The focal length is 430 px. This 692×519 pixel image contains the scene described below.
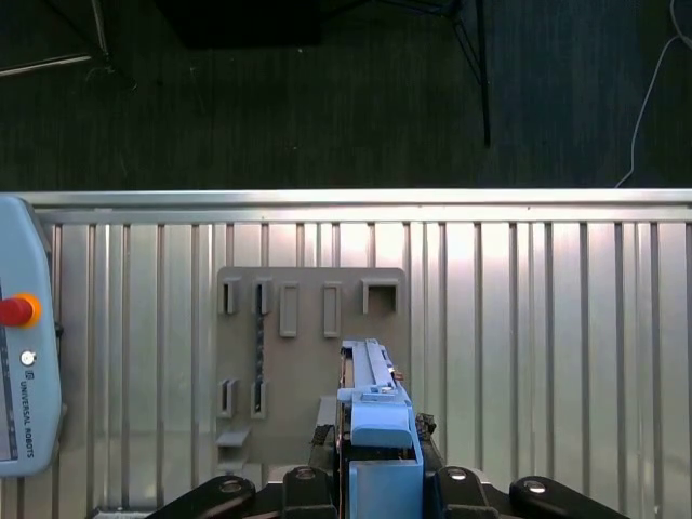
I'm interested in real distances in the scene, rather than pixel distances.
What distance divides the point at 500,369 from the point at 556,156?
1032 mm

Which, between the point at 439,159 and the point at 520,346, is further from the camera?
the point at 439,159

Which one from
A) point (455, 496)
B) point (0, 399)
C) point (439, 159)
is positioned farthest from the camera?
point (439, 159)

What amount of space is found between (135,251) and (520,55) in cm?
128.1

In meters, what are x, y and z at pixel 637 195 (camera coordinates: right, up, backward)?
(0.328, 0.078, -0.476)

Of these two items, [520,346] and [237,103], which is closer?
[520,346]

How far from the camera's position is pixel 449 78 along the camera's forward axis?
4.227 feet

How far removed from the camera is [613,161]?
4.212 feet

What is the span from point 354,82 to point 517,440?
44.16 inches

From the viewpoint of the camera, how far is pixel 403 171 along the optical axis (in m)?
1.282

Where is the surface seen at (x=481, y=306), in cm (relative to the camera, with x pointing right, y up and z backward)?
(15.1, -4.7, -47.6)

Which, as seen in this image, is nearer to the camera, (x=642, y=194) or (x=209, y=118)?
(x=642, y=194)

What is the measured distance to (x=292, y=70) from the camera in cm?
129.7

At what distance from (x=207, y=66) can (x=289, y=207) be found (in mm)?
1047

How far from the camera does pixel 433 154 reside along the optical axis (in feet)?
4.207

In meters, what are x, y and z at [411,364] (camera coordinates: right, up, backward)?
(0.072, -0.112, -0.476)

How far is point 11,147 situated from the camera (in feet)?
4.283

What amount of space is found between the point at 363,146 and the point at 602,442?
1013mm

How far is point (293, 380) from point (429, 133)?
3.340 feet

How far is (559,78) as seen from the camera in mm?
1292

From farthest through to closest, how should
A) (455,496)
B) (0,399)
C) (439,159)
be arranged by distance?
(439,159)
(0,399)
(455,496)

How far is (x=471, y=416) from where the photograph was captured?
0.473 metres

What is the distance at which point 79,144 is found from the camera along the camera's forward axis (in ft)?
4.275
